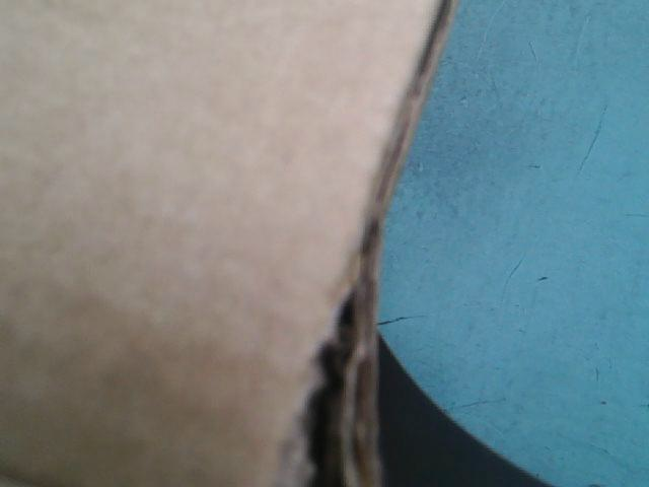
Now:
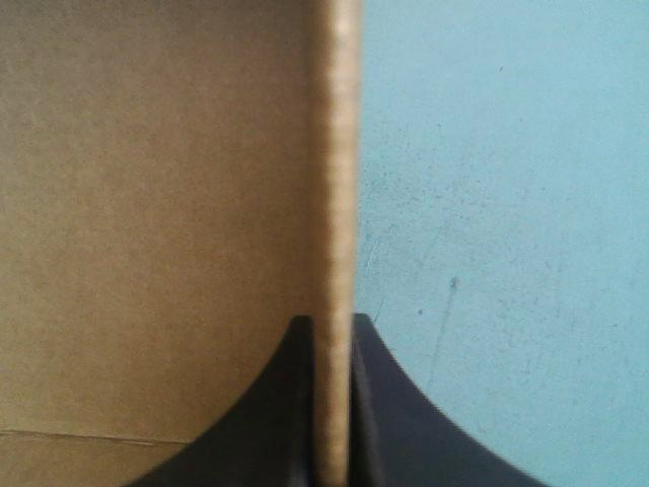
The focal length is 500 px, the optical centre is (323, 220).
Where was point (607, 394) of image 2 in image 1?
out of view
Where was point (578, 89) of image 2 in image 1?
out of view
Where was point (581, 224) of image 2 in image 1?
out of view
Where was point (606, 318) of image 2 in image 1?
out of view
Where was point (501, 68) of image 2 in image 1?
out of view
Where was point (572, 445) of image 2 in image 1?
out of view
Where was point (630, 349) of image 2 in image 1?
out of view
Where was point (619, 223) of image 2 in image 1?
out of view
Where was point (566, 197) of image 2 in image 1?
out of view
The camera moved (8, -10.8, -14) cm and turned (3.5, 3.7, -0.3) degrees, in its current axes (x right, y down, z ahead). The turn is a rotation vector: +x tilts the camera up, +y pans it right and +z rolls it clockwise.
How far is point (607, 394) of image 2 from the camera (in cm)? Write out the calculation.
In image 1: out of view, so can't triangulate
Depth by eye ≈ 39.2 cm
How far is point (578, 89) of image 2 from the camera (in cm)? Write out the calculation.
In image 1: out of view, so can't triangulate
Depth by eye ≈ 47.0 cm
